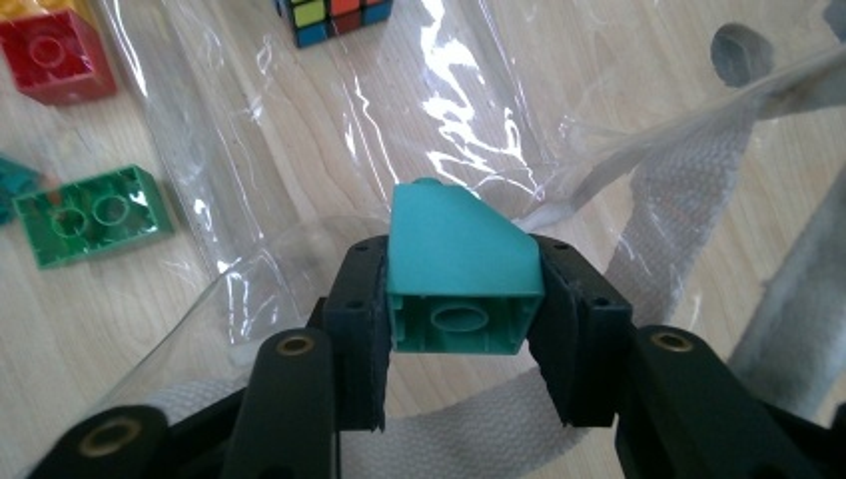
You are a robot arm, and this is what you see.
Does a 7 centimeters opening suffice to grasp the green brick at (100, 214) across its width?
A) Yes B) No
A
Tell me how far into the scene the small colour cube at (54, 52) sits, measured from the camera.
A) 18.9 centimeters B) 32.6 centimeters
A
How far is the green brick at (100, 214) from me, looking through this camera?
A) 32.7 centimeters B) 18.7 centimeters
B
